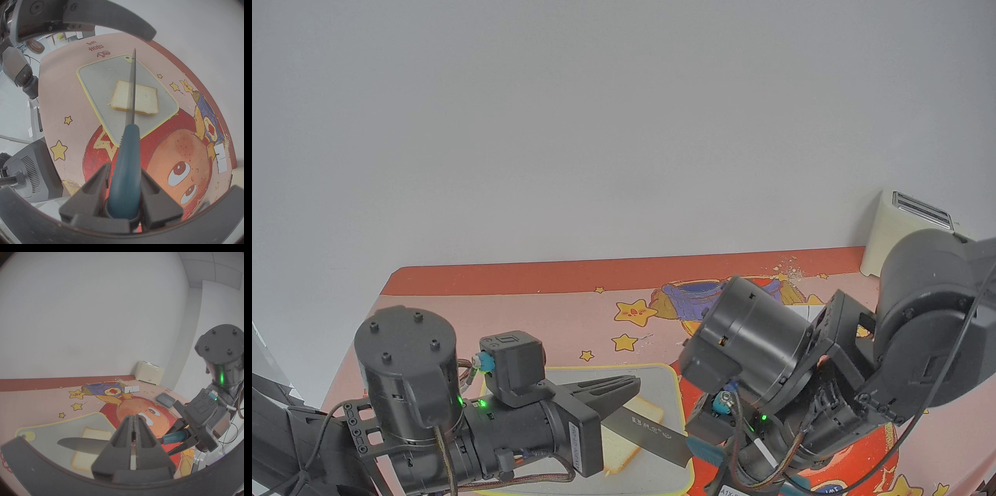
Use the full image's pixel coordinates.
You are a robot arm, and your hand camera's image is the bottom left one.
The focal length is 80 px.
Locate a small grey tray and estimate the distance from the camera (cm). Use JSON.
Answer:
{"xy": [165, 399], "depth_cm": 46.3}

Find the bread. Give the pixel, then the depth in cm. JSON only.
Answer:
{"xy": [97, 433], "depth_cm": 17.5}

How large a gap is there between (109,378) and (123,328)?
1.143 feet

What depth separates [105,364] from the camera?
0.537 metres

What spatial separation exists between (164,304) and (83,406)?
1.092 meters

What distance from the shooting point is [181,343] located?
3.671 feet

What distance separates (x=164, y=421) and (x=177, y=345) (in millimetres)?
1353

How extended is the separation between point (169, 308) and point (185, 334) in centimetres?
61.2

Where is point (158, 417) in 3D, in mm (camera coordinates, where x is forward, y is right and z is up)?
(306, 153, -186)

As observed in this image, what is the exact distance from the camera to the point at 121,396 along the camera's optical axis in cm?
39.3

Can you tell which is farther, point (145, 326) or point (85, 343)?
point (145, 326)

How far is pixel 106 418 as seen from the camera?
243mm

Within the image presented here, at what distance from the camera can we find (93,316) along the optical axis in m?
0.361

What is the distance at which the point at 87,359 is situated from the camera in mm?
443

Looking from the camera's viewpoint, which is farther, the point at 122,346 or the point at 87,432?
the point at 122,346

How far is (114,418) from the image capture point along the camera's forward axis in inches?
10.03

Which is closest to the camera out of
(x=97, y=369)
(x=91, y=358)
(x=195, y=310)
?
(x=91, y=358)

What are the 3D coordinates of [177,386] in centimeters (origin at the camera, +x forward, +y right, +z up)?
(114.8, 88.6, -20.0)

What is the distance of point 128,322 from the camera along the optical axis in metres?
0.506

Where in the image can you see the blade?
(83, 444)
